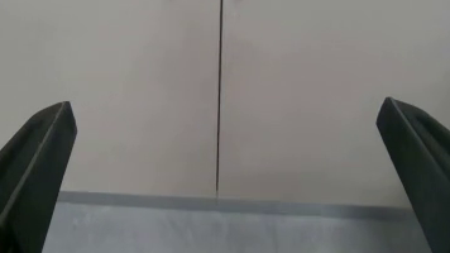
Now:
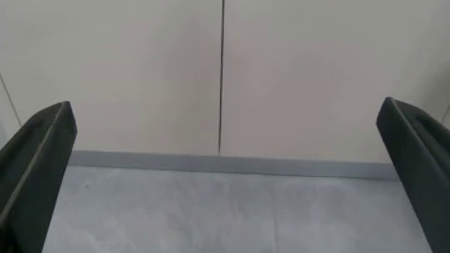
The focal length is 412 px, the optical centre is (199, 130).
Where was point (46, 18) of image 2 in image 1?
[21, 58]
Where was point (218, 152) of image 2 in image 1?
[215, 195]
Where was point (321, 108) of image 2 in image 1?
[329, 151]
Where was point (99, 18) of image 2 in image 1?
[80, 59]
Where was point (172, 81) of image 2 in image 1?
[164, 124]
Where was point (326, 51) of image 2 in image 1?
[336, 94]
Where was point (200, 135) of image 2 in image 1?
[196, 178]
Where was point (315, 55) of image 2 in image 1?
[323, 98]
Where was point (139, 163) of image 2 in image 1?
[131, 201]
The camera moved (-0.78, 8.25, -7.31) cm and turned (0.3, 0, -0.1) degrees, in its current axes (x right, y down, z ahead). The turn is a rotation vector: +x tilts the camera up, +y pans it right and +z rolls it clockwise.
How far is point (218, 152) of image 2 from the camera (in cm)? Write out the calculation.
Match in image 1: (215, 195)
Lens distortion: small
With the camera's turn undone = (215, 195) rotated by (-0.3, 0, 0.1) degrees = (215, 197)
Shift in y = 197 - 152 = 45 px
Pixels from centre = 197 - 130 = 67 px
Depth = (focal length * move down - pixels from centre * move ahead) / shift = (412 * 8.25 - 67 * (-7.31)) / 45 = (3399 - (-489.77)) / 45 = 3888.77 / 45 = 86.4 cm
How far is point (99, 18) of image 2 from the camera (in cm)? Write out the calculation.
Match in image 1: (80, 59)
Lens distortion: small
With the camera's turn undone = (80, 59) rotated by (-0.3, 0, 0.1) degrees = (80, 61)
Shift in y = 61 - 18 = 43 px
Pixels from centre = 61 - 130 = -69 px
Depth = (focal length * move down - pixels from centre * move ahead) / shift = (412 * 8.25 - (-69) * (-7.31)) / 43 = (3399 - 504.39) / 43 = 2894.61 / 43 = 67.3 cm
